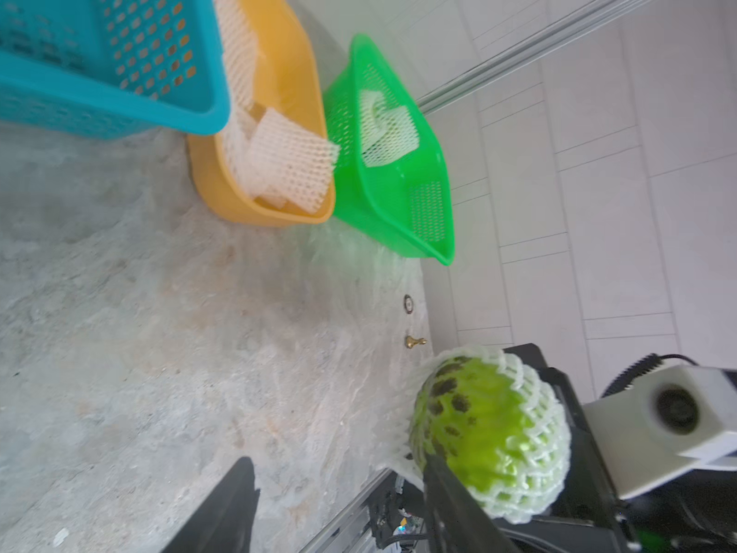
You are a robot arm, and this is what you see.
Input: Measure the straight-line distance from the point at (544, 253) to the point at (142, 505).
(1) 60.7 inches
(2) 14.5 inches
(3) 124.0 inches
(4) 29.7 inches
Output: 4
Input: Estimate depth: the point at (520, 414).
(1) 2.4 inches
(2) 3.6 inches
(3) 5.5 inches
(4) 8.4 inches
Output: 3
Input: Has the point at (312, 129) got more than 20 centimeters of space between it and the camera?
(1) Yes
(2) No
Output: 1
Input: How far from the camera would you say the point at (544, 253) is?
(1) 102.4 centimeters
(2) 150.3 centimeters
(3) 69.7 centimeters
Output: 3
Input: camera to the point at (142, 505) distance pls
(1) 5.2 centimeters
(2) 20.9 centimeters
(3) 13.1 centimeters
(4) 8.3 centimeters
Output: 2
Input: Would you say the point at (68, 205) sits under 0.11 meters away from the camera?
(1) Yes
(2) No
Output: 2
